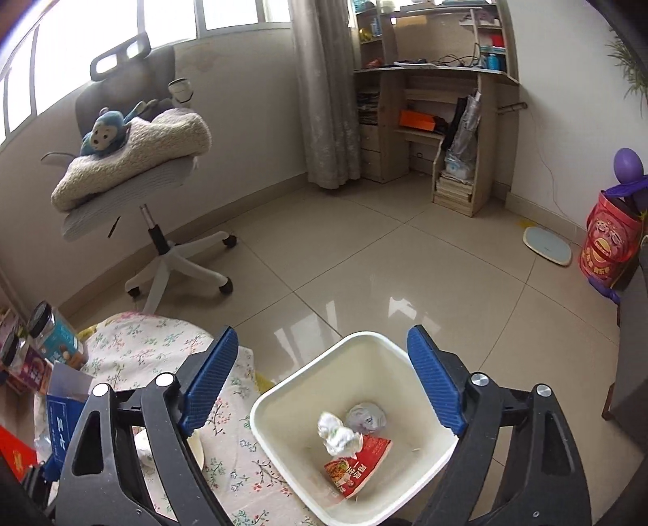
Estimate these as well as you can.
The point at column 428, row 155 lies at roughly 1.44 meters from the camera.
In camera coordinates, the point at column 158, row 156 has a depth of 0.48 meters.
distance from the point at column 220, row 225 to the point at column 320, row 149 is roughly 0.68 meters
The camera sees the point at column 261, row 124 at a depth of 1.20 meters.
The distance from the point at column 158, row 156 to the point at column 270, row 88 is 0.96 meters.
The point at column 220, row 225 has a depth from the camera of 1.30 meters.
The depth of the point at column 263, row 98 is 1.13 meters.
The range from the camera to the point at column 320, row 149 is 1.21 meters.
